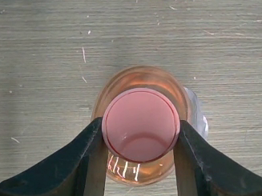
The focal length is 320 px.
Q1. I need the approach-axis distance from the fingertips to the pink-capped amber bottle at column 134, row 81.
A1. About 0.026 meters.

